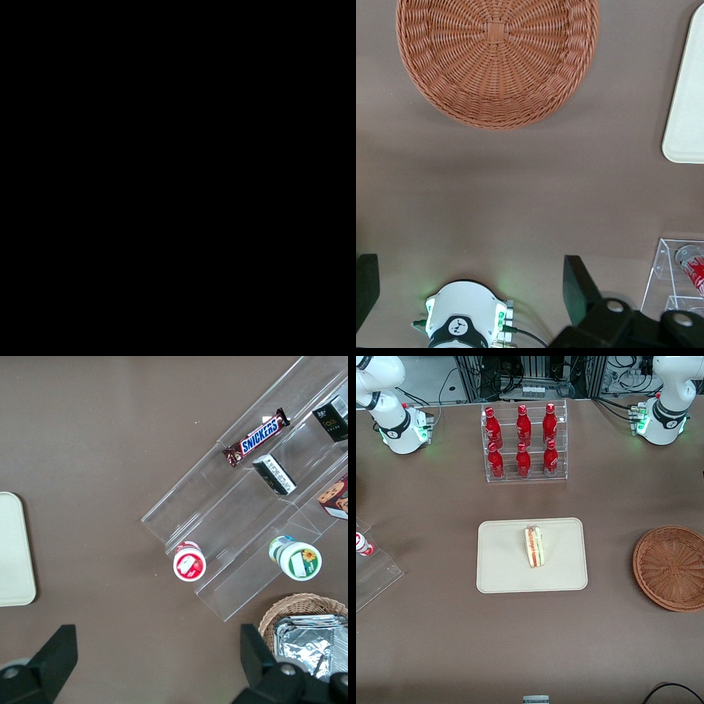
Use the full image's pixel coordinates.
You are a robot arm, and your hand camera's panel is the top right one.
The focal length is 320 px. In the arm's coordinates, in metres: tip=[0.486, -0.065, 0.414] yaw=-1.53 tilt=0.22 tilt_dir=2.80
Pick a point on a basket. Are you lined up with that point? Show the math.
Basket: pixel (496, 37)
Where the gripper would land: (506, 107)
Offset right in the picture ≈ -0.017 m
Offset up in the picture ≈ 0.109 m
Picture right, in the arm's axes = (cos(yaw), sin(yaw)) = (cos(-1.53), sin(-1.53)) = (0.041, -0.999)
Picture up, in the arm's axes = (-sin(yaw), cos(yaw)) = (0.999, 0.041)
Move = offset right × picture right + offset up × picture up = -0.017 × (0.041, -0.999) + 0.109 × (0.999, 0.041) = (0.108, 0.021) m
New position = tip + move = (0.486, -0.065) + (0.108, 0.021) = (0.594, -0.044) m
Distance to move = √(0.108² + 0.021²) = 0.110 m
Lined up (within 0.02 m)? 0.110 ≥ 0.02, so no
